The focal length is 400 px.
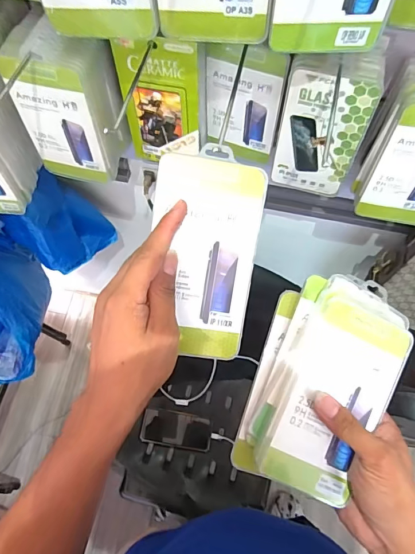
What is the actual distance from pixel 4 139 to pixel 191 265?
0.279 meters

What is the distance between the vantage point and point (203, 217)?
336 mm

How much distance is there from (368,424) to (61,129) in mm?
434

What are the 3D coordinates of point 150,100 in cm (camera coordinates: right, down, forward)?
(-6.4, -19.8, 45.4)

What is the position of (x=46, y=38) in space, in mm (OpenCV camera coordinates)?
(-153, -226, 384)

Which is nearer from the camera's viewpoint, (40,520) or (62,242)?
(40,520)

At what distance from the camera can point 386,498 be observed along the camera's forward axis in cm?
31.3

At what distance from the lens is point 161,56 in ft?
1.318

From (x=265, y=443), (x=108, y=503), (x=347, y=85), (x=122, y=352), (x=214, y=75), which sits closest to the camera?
(x=122, y=352)

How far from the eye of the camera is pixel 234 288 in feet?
1.136

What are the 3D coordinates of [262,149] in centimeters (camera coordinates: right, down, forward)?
(7.0, -16.2, 51.6)

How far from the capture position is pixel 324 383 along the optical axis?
35.5 cm

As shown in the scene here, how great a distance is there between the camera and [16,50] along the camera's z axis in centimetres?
38.3

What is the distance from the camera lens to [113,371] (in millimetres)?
306

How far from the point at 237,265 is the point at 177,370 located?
71.1cm

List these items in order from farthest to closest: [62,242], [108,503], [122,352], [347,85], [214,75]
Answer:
[108,503]
[62,242]
[214,75]
[347,85]
[122,352]

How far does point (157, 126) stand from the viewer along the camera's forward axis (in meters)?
0.487

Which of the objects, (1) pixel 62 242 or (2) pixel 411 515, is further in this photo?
(1) pixel 62 242

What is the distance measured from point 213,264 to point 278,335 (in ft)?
0.302

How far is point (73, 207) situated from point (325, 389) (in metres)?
0.584

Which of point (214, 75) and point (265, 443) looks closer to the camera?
point (265, 443)

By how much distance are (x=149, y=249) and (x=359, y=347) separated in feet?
0.675

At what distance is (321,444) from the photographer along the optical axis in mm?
347
